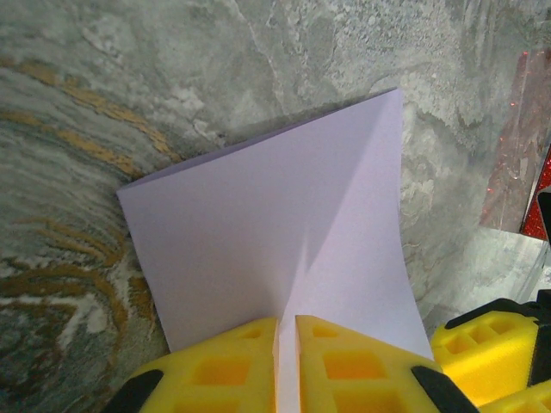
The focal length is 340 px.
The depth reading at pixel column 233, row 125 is seven centimetres.
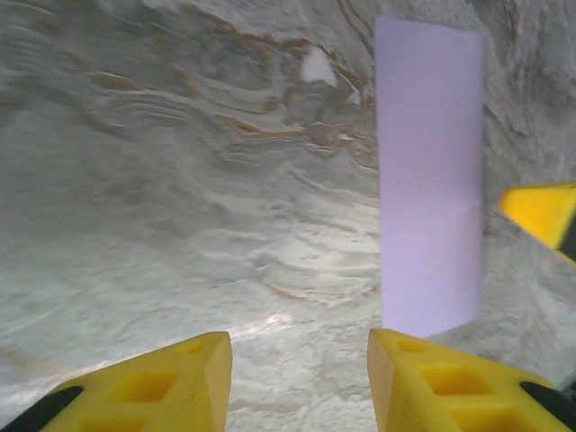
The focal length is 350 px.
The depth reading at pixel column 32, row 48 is eleven centimetres.
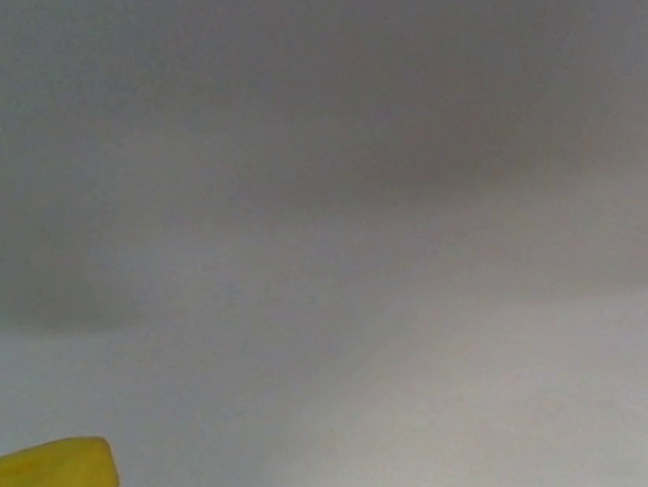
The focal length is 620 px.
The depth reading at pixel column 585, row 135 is ten centimetres.
